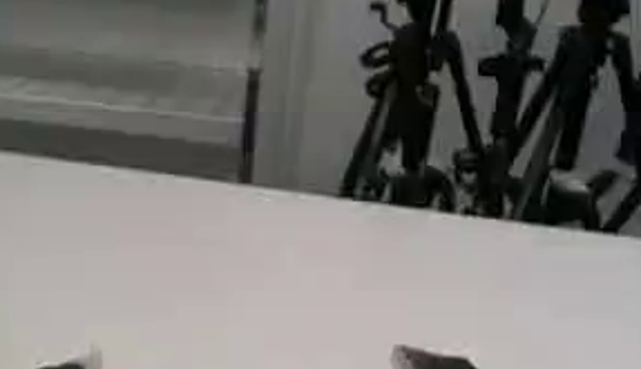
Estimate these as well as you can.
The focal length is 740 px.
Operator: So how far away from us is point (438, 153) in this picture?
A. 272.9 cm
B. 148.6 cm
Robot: B
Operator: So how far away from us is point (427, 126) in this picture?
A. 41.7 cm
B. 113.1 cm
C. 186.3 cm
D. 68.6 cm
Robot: B
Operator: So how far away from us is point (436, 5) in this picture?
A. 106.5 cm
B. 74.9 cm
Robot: A
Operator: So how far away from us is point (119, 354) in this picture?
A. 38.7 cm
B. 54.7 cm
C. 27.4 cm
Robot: A
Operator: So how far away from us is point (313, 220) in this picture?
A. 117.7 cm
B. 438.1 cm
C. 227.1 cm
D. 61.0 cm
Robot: D
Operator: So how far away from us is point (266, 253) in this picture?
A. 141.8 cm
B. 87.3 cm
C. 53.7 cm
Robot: C
